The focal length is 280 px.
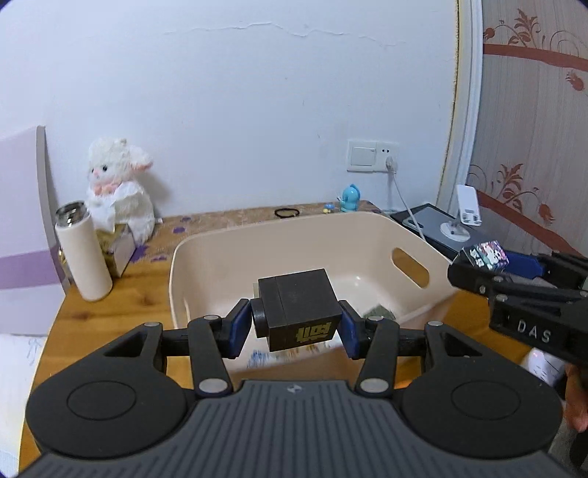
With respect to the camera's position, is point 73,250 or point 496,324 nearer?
point 496,324

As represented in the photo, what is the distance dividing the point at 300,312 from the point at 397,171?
29.86 inches

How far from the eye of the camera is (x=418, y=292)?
336mm

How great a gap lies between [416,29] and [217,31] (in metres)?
0.549

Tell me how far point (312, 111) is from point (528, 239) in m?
0.718

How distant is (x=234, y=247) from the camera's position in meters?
0.343

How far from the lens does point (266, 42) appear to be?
49.6 centimetres

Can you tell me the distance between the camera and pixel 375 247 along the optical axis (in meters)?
0.407

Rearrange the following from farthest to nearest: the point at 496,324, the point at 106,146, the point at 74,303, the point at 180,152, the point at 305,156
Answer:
the point at 305,156 > the point at 180,152 > the point at 106,146 > the point at 74,303 > the point at 496,324

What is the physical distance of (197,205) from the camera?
2.099 ft

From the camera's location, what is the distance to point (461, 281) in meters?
0.159

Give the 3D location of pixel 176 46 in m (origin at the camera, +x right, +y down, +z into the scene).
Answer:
(-0.257, -0.412, 0.438)

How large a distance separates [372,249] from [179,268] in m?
0.277

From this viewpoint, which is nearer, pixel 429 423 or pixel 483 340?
pixel 429 423

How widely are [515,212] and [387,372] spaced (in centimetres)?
86.6

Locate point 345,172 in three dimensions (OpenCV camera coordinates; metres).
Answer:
(0.133, -0.182, 0.728)

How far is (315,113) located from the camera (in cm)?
61.9

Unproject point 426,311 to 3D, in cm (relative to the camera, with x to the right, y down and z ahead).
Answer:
(11.6, 6.5, 22.0)

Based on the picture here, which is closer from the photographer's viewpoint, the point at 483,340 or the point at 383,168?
the point at 483,340

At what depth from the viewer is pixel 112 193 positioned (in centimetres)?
44.6

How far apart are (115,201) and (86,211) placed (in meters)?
0.123

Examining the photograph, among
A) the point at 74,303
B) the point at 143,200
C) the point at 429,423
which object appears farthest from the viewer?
the point at 143,200

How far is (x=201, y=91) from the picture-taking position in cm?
51.1
